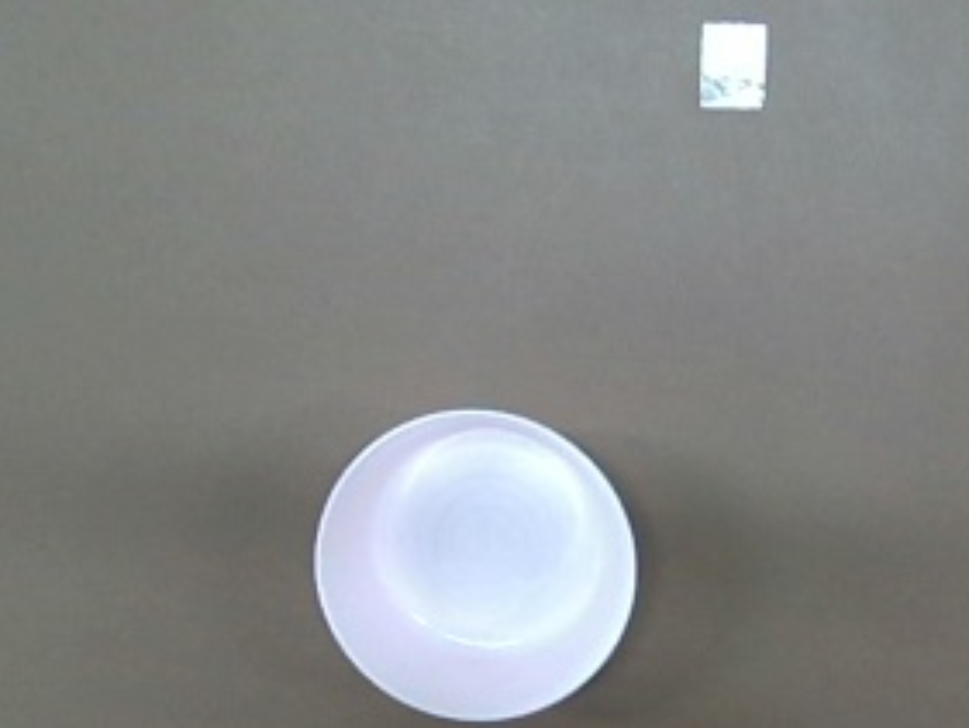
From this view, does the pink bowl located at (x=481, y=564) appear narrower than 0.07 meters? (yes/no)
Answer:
no
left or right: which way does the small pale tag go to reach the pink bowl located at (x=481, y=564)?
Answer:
left
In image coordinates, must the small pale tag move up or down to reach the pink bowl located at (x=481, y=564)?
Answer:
down
